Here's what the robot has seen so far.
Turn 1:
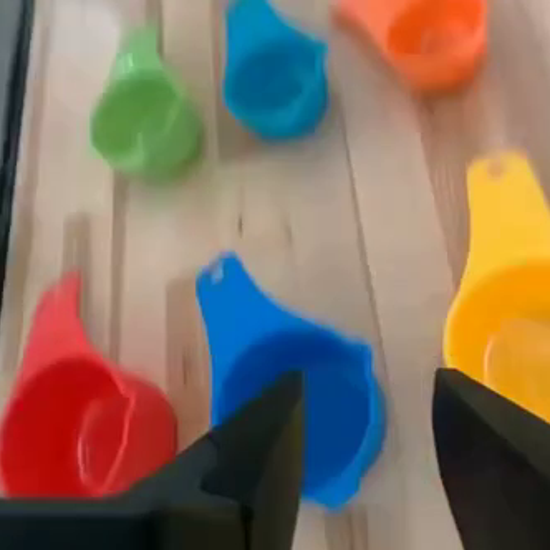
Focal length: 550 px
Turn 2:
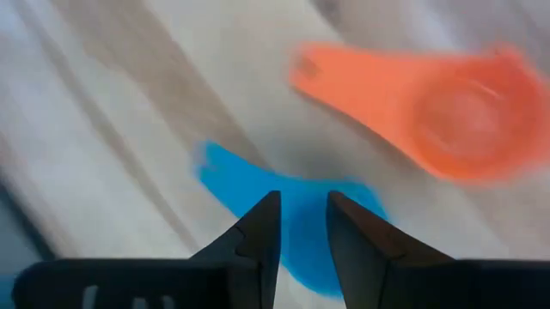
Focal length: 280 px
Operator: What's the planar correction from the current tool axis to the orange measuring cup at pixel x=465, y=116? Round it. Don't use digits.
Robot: right nine centimetres, up two centimetres
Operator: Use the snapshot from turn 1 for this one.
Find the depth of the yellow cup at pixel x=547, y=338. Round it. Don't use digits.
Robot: twenty-five centimetres
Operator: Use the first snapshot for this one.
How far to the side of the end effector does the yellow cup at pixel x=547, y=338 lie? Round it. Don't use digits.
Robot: right nine centimetres
